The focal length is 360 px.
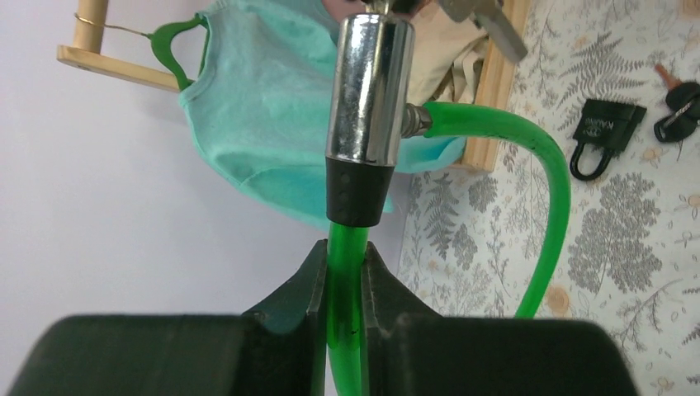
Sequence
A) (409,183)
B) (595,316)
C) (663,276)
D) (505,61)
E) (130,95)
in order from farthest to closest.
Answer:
(409,183) → (130,95) → (505,61) → (595,316) → (663,276)

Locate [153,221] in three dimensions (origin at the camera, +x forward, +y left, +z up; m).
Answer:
(0.589, 0.330, -0.033)

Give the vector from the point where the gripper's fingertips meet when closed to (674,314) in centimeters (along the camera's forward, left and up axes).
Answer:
(16.1, -28.8, -8.1)

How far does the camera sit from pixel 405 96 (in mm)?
99

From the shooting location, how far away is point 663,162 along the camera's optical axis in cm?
33.8

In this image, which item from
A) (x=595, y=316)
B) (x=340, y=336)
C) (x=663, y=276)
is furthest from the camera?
(x=595, y=316)

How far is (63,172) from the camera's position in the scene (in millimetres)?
540

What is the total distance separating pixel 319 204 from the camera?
42.5cm

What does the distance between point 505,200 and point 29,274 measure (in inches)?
28.22

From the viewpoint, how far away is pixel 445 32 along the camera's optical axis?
1.782 ft

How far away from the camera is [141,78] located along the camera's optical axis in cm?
44.5

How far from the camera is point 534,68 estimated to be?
1.642 feet

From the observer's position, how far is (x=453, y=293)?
0.57 meters

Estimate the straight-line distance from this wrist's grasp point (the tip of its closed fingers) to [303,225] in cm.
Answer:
54.1

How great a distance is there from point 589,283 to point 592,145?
0.508ft

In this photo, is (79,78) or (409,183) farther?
(409,183)

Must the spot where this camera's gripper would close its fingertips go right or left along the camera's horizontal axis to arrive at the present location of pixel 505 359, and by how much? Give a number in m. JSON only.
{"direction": "right", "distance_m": 0.016}

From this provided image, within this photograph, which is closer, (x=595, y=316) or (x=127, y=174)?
(x=595, y=316)

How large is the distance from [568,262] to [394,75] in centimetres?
40.8

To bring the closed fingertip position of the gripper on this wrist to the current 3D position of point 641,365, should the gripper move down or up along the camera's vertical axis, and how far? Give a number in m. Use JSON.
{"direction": "down", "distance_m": 0.133}

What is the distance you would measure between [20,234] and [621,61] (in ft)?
2.73

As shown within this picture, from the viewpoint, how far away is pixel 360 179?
0.10 m

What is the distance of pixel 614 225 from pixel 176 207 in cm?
61.9

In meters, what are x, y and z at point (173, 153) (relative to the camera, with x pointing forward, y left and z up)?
(0.597, 0.301, 0.081)

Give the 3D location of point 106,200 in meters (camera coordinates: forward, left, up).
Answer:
(0.564, 0.393, 0.003)

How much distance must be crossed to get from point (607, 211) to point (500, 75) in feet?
0.82

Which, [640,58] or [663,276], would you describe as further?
[640,58]
